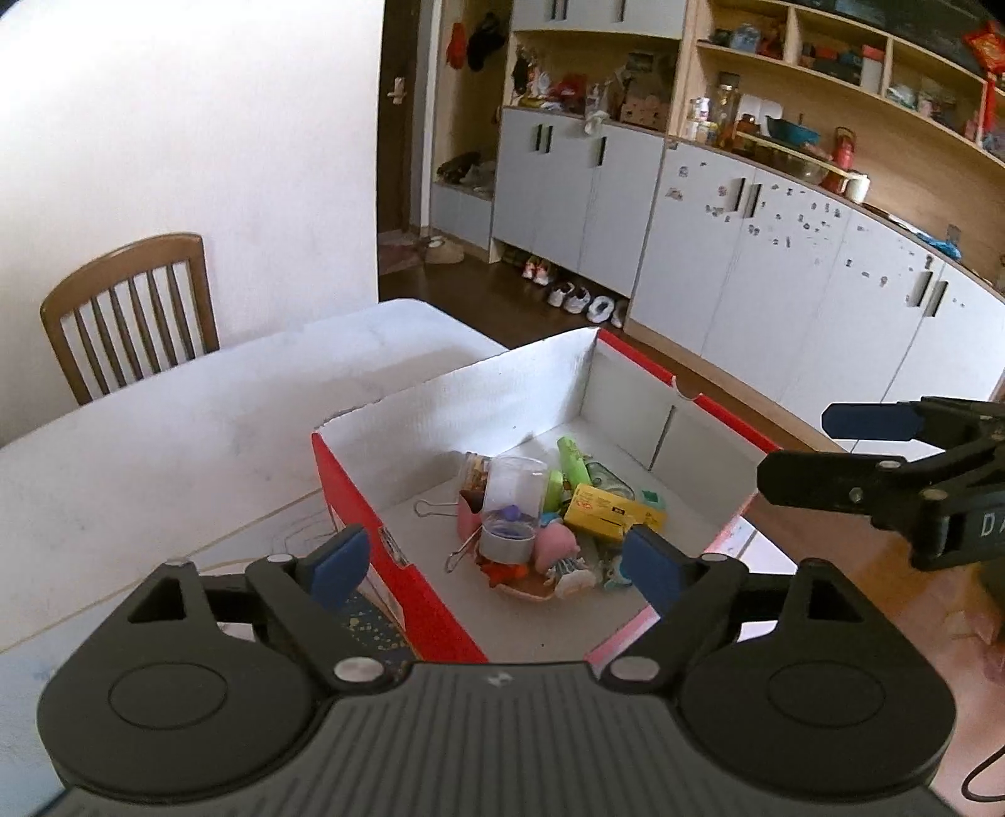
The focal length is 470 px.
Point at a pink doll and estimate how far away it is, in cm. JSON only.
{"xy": [559, 547], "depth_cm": 31.4}
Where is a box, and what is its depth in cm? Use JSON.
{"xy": [402, 566], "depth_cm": 23.0}
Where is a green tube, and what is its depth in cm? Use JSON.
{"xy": [575, 459], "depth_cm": 39.8}
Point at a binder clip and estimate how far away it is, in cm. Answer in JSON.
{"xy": [434, 508], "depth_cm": 38.0}
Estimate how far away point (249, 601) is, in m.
0.084
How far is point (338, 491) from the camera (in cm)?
28.0
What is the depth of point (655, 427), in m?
0.409
